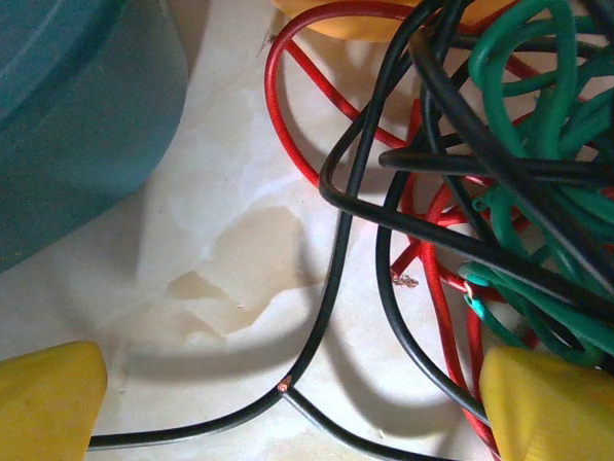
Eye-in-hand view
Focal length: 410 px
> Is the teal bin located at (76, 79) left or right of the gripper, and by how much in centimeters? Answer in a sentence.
Laterally, the teal bin lies away from the gripper tips by 2.8 centimetres to the left.
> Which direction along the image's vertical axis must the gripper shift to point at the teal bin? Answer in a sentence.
In this camera frame, the fingers aim at the teal bin once they move up.
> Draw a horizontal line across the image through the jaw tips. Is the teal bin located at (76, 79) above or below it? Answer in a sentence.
The teal bin located at (76, 79) appears above the jaw tips in the image.
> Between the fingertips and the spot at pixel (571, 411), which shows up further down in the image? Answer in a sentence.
In the image, the spot at pixel (571, 411) appears further down.
